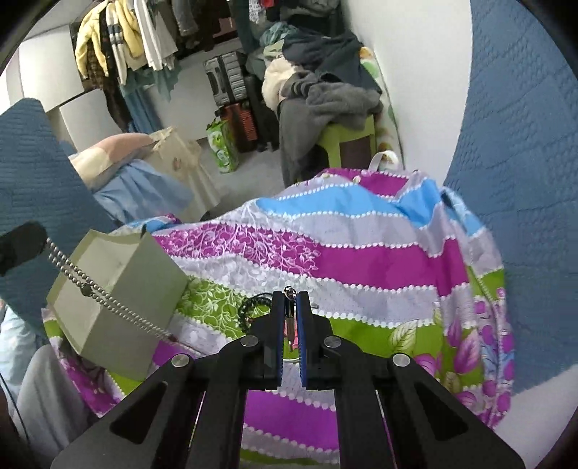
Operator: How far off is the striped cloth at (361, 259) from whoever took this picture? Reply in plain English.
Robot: About 28.1 cm.
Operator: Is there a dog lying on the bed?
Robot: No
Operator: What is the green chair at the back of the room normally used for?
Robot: Sitting on
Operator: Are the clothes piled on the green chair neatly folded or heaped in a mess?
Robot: They are heaped in a messy pile.
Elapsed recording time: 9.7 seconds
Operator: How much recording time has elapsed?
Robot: The elapsed recording time is 9.7 seconds.
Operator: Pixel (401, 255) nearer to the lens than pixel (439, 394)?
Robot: No.
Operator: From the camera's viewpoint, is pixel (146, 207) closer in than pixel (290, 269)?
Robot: No.
